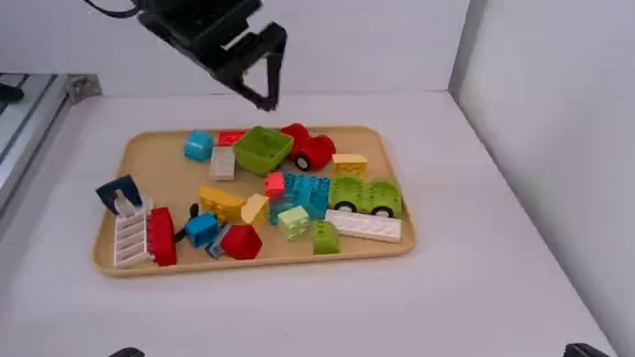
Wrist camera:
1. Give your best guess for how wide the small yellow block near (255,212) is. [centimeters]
About 3.3 centimeters
